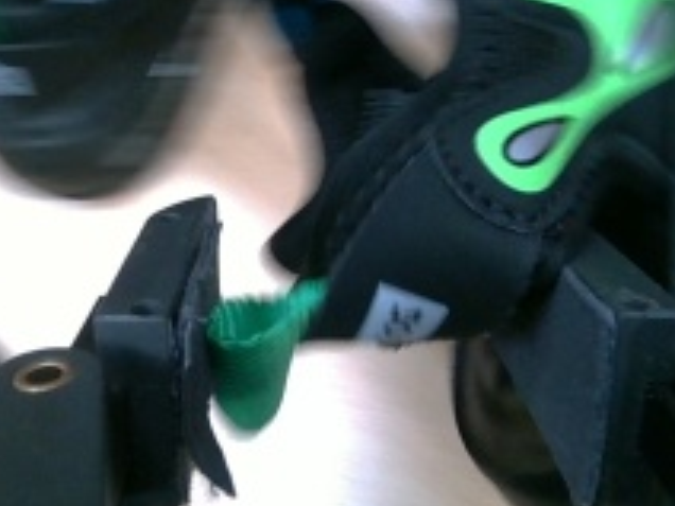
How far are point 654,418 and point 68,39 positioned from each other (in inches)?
7.11

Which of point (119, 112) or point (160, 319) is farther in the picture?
point (119, 112)

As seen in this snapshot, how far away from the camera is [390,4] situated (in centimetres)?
20.4

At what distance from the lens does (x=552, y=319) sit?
0.086 m

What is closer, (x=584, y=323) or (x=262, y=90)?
(x=584, y=323)

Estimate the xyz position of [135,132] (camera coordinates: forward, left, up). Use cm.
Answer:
(20.1, 6.1, 3.6)

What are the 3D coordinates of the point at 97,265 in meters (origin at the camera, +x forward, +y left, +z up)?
(0.206, 0.073, -0.004)

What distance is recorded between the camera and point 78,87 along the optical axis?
0.638 ft

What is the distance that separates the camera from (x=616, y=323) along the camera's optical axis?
7.3 centimetres

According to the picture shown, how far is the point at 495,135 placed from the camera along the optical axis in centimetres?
8.0

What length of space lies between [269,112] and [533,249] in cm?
13.7

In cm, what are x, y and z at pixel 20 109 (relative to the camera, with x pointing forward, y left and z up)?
(19.5, 9.3, 4.2)

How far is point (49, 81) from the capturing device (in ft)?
0.637

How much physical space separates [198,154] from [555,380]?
0.146m

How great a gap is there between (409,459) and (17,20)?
0.544ft

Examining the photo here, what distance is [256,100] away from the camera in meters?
0.207

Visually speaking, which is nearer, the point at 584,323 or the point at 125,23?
the point at 584,323

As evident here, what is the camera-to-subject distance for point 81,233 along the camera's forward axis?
0.209 m

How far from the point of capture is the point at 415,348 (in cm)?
18.6

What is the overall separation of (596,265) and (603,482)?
24 mm

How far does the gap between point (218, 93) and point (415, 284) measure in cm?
14.4
